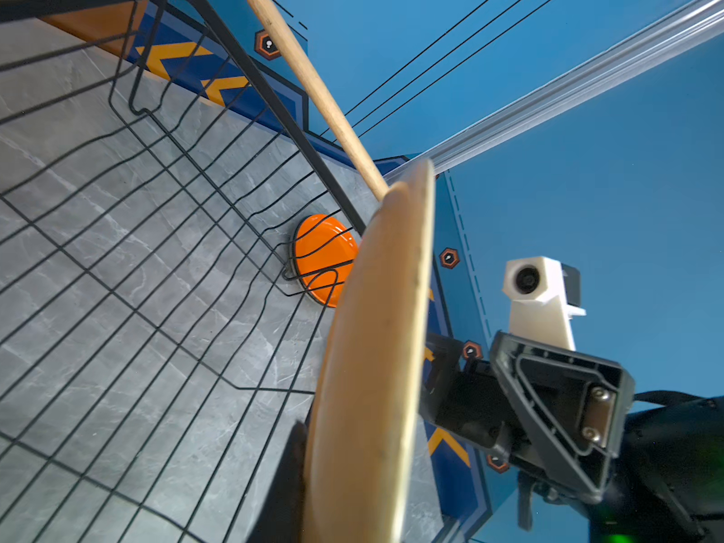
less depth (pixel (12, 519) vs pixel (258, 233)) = pixel (12, 519)
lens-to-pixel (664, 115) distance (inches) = 21.4
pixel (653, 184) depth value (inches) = 21.6
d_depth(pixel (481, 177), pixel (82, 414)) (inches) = 18.3
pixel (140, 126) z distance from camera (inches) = 12.8
